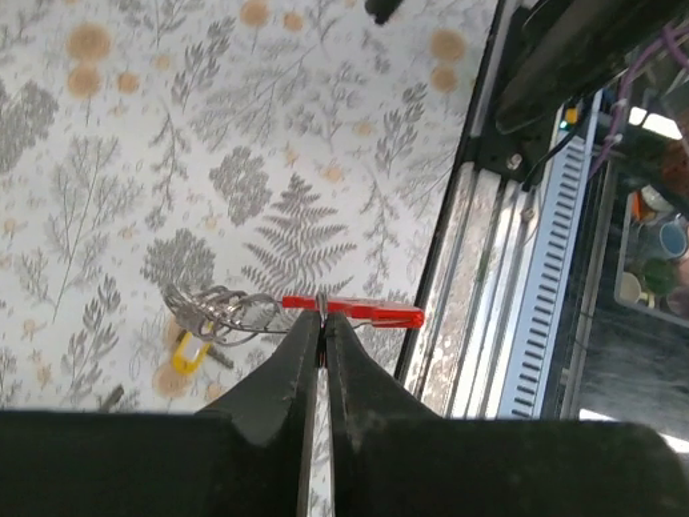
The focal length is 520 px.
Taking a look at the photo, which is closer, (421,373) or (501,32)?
(421,373)

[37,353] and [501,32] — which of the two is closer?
[37,353]

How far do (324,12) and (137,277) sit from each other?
1.062 feet

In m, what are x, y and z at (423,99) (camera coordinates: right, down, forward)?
(0.079, -0.161, 0.525)

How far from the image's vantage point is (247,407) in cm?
8.0

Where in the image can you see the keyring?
(219, 312)

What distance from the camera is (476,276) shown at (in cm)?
49.4

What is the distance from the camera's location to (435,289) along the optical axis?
1.585 feet

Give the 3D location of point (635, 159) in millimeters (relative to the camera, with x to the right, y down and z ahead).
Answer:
(310, -106, 557)

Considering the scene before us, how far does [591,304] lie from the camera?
0.509 meters

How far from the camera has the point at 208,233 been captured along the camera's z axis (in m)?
0.456

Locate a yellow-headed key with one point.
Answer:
(188, 352)

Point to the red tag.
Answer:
[359, 313]

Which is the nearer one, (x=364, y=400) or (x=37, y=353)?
(x=364, y=400)

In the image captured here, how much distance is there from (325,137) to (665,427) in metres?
0.423

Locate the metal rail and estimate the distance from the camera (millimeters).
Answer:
[507,288], 496 millimeters

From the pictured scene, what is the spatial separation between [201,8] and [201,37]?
0.033 m

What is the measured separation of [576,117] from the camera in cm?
55.8

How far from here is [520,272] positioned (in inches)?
19.76

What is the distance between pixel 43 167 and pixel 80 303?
12.6 centimetres

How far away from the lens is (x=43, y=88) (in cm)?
45.7
